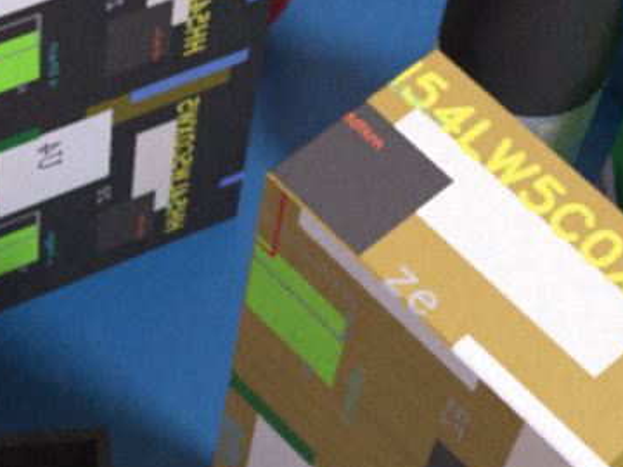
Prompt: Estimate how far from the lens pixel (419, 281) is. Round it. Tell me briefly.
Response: Its depth is about 46 cm.

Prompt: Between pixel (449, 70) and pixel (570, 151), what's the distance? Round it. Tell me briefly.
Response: roughly 24 cm

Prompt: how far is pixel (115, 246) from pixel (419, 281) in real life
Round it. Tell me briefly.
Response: Estimated: 32 cm.

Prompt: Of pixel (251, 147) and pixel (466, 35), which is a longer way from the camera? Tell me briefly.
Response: Pixel (251, 147) is deeper.

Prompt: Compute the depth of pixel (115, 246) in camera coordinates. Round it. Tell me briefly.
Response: It's roughly 76 cm from the lens.

